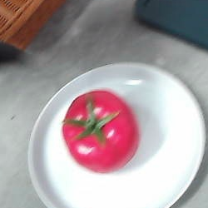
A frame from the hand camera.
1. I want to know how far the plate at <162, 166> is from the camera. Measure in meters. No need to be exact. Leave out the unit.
0.37
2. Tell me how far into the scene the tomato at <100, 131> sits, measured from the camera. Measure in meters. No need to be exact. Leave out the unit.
0.34
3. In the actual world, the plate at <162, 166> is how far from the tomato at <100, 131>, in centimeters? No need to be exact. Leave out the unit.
8
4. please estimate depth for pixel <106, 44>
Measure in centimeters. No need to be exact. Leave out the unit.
47
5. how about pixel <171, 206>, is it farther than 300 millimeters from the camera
yes
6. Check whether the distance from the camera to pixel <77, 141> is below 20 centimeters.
no
